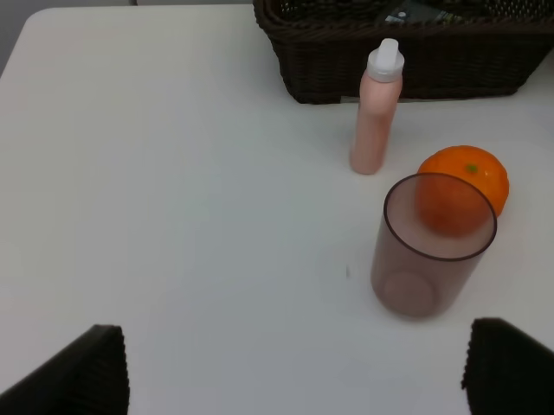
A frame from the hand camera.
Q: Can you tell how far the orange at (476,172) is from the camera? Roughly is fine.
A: about 42 centimetres
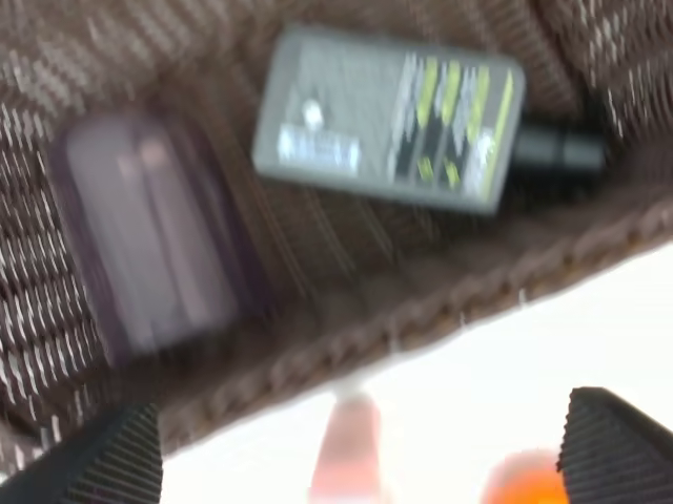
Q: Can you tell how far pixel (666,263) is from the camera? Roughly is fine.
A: about 30 centimetres
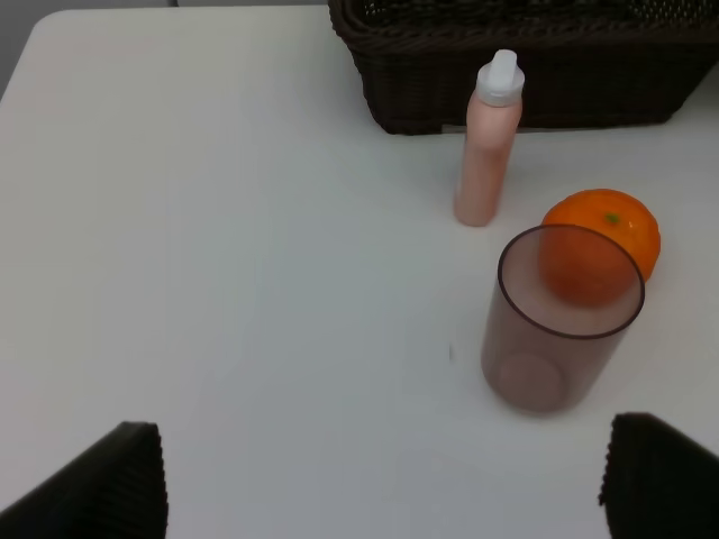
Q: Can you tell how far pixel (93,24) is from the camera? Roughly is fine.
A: about 62 centimetres
